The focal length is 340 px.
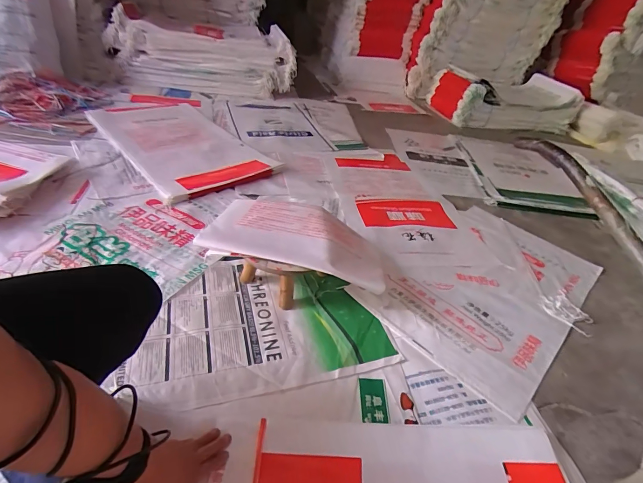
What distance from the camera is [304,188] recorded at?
1.402 metres

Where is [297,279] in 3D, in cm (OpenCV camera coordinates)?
(-6.8, 10.8, 99.1)

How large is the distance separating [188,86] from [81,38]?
555mm

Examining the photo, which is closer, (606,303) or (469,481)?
(469,481)

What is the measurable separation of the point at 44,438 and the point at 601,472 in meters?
0.942

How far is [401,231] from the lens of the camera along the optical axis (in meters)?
1.272

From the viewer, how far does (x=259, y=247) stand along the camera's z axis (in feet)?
2.924

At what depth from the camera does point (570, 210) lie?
1546 mm

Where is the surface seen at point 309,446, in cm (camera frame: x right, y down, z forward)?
(-2.4, 39.6, 66.5)

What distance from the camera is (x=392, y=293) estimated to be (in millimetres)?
999

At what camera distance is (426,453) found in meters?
0.680

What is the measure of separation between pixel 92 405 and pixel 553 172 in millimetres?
2349

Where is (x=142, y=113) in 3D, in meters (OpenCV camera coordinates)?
(-0.874, -0.623, 1.685)

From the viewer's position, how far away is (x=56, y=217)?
1047 millimetres

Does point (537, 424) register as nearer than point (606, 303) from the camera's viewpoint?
Yes

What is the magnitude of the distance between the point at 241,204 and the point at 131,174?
1.762 feet

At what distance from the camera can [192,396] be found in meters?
0.710

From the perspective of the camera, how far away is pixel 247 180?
4.633ft

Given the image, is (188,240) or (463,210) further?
(463,210)

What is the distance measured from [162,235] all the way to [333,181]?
74.3 cm

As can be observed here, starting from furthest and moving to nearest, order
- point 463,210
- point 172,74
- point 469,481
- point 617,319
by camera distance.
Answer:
point 172,74, point 463,210, point 617,319, point 469,481

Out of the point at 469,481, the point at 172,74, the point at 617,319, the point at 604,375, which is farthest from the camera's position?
the point at 172,74

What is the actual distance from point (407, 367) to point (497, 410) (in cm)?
20.5
